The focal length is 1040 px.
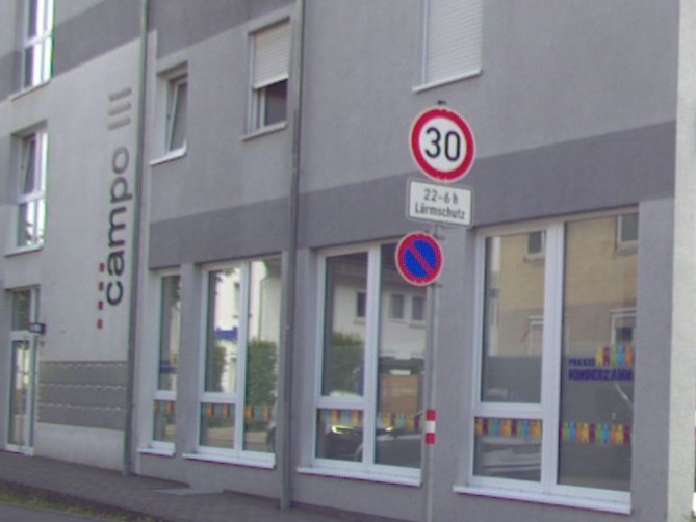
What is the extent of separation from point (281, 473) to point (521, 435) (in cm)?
380

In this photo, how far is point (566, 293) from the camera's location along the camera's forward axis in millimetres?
9634

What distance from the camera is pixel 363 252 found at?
12258 millimetres

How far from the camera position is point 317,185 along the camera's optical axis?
12.9m

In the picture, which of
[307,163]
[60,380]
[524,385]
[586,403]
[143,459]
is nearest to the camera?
[586,403]

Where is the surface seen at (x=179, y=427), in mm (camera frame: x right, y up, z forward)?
(-2283, -2279, 15191)

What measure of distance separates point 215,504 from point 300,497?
1.22 metres

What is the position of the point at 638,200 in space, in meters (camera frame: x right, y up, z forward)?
(2.48, 0.53, 8.75)

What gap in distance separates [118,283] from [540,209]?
9111mm

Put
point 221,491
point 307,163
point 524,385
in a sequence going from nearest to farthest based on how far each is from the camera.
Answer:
point 524,385 < point 307,163 < point 221,491

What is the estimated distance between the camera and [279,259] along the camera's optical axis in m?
13.7

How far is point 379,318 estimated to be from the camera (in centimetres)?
1196

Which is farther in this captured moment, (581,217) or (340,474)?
(340,474)

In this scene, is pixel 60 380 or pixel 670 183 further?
pixel 60 380

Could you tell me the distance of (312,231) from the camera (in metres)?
12.9

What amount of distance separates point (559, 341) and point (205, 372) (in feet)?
22.7

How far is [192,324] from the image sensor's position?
50.0ft

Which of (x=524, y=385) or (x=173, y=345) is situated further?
(x=173, y=345)

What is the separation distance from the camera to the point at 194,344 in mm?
15240

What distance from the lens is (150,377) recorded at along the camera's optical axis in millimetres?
16311

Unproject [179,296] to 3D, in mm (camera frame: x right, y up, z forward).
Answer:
(-2282, -512, 15464)

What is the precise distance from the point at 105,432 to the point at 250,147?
17.9ft

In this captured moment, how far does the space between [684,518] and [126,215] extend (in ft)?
36.4
